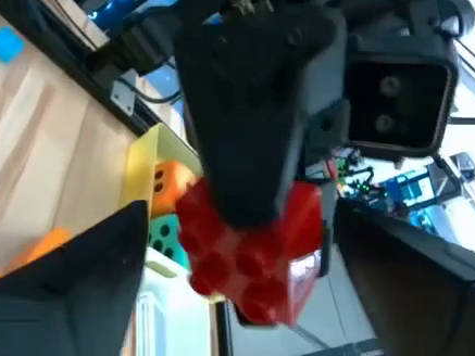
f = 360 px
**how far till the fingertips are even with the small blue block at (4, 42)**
0.354m

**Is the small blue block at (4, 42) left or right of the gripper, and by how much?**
left: 0.270m

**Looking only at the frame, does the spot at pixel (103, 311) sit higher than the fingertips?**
no

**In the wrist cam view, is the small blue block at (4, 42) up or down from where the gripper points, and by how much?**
up: 0.038m

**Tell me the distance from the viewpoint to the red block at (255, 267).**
0.079m

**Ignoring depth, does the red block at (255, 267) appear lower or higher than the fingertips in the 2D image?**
lower

